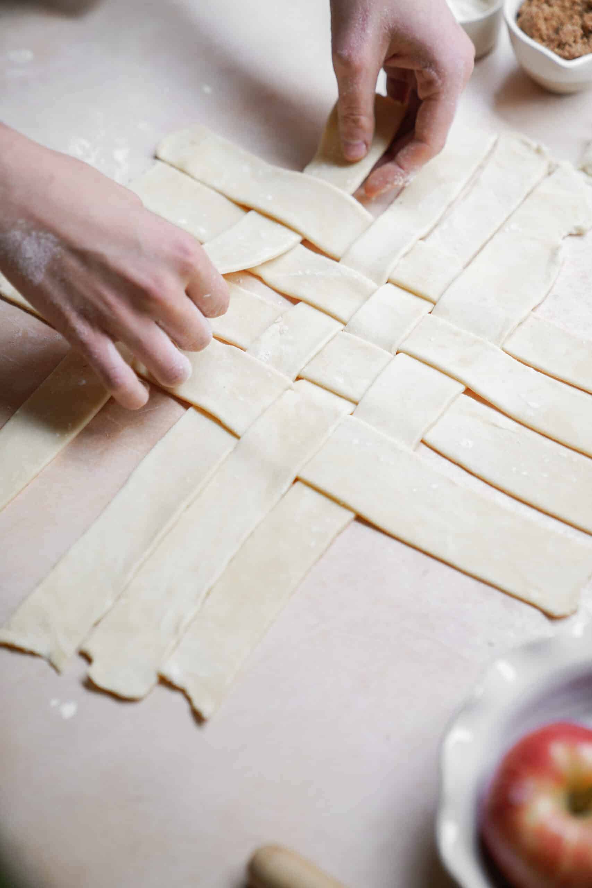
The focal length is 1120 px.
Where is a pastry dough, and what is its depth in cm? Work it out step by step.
Position in the image: (208, 539)
Endpoints: (99, 685), (320, 390)
Size in pixels = sqrt((320 - 99)^2 + (685 - 390)^2) = 369 px
Actual size: about 17.0 cm
Distance from the camera = focal length * actual size / size in pixels = 1120 * 17.0 / 369 = 51.6 cm
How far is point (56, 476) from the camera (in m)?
0.550
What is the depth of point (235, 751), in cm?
48.7
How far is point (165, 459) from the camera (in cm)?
53.8
